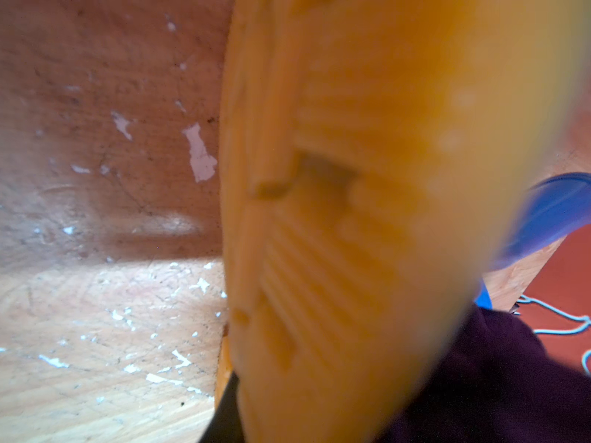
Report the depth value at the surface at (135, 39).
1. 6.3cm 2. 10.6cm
1
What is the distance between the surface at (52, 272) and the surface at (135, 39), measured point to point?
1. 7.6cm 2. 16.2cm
1
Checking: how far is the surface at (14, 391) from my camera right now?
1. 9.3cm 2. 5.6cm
1
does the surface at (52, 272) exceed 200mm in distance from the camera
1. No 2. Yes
1
